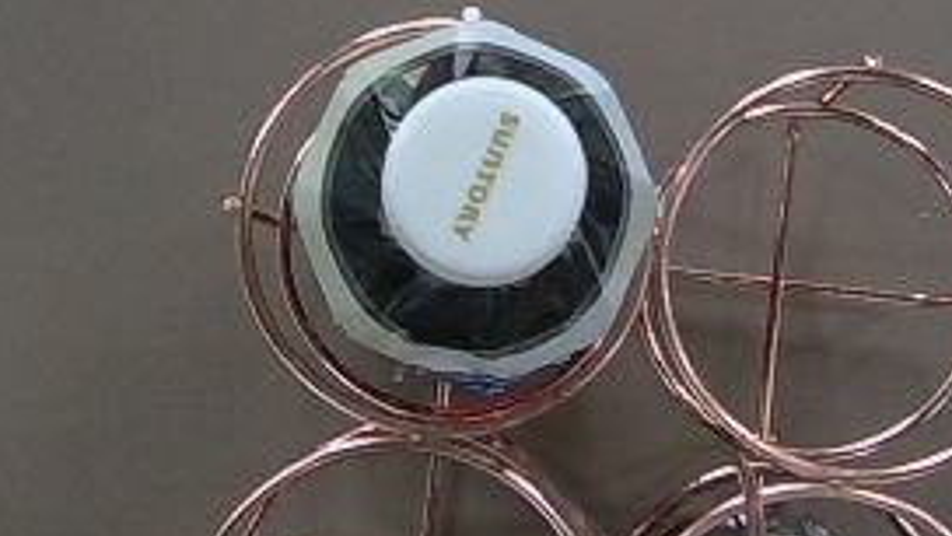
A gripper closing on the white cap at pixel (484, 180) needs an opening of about 1.4 inches.
